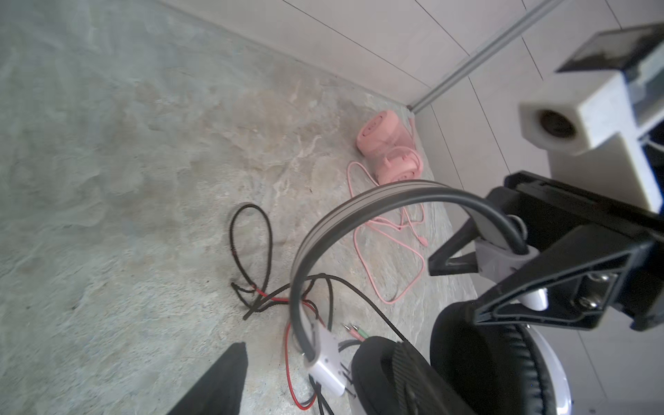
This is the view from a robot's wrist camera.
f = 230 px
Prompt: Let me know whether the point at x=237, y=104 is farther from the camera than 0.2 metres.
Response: yes

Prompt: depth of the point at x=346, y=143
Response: 51.8 centimetres

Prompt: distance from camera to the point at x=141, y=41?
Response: 31.2 centimetres

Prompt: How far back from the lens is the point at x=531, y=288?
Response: 13.8 centimetres

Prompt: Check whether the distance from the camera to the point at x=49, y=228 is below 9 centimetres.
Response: no

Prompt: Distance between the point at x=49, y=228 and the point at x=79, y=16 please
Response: 24.7 centimetres

